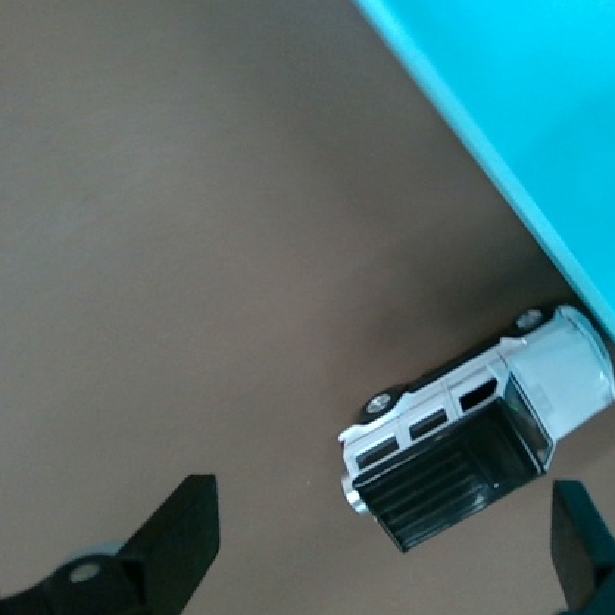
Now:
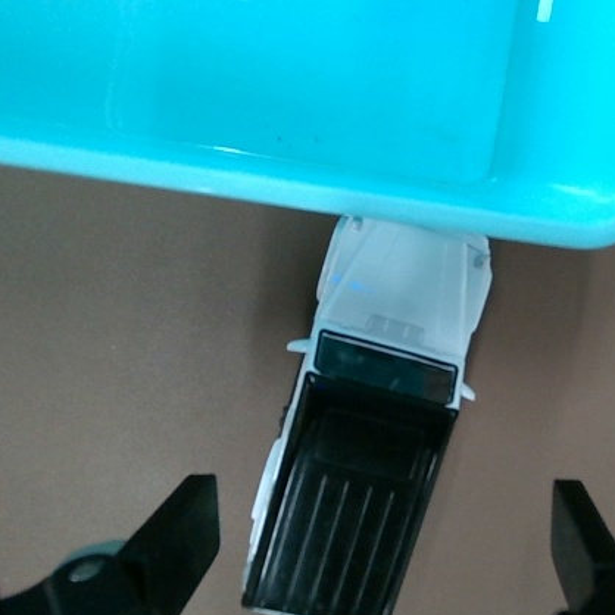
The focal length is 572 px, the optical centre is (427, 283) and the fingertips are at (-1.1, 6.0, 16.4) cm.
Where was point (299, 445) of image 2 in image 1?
[463, 428]
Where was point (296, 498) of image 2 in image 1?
[434, 452]
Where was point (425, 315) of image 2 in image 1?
[557, 400]
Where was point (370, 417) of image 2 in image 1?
[505, 441]
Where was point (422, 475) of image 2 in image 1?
[502, 490]
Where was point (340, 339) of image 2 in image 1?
[516, 386]
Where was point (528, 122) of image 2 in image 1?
out of view
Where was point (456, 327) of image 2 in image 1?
[564, 420]
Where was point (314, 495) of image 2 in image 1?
[444, 457]
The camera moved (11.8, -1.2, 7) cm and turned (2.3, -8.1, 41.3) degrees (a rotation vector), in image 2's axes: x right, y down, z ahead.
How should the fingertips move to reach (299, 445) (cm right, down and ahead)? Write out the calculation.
In image 1: (463, 428)
Lens distortion: small
Corrected for the turn = (463, 428) rotated by (-2.3, 8.1, -41.3) degrees = (639, 364)
Parallax in x = 639 − 299 = 340 px
Pixels from centre = 639 − 427 = 212 px
Depth = (focal length × move right − pixels from centre × move ahead) / parallax = (572 × 11.8 − 212 × 7) / 340 = (6749.6 − 1484) / 340 = 5265.6 / 340 = 15.5 cm
Right of the camera = (x − centre x) × depth / focal length = (299 − 427) × 15.5 / 572 = -3.5 cm
Down from the camera = (y − centre y) × depth / focal length = (445 − 283) × 15.5 / 572 = 4.4 cm
Offset = (right, down, depth) − fingertips = (-3.5, 4.4, 15.5) − (-1.1, 6.0, 16.4) = (-2.4, -1.6, -0.9) cm
If I closed now, would that point be between the fingertips? maybe
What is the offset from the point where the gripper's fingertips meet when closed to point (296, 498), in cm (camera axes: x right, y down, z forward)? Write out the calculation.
In image 1: (434, 452)
Lens distortion: small
Corrected for the turn = (434, 452) rotated by (-2.3, 8.1, -41.3) degrees = (632, 403)
Parallax in x = 632 − 296 = 336 px
Pixels from centre = 632 − 427 = 205 px
Depth = (focal length × move right − pixels from centre × move ahead) / parallax = (572 × 11.8 − 205 × 7) / 336 = (6749.6 − 1435) / 336 = 5314.6 / 336 = 15.8 cm
Right of the camera = (x − centre x) × depth / focal length = (296 − 427) × 15.8 / 572 = -3.6 cm
Down from the camera = (y − centre y) × depth / focal length = (498 − 283) × 15.8 / 572 = 5.9 cm
Offset = (right, down, depth) − fingertips = (-3.6, 5.9, 15.8) − (-1.1, 6.0, 16.4) = (-2.5, -0.1, -0.6) cm
If I closed now, would that point be between the fingertips? maybe
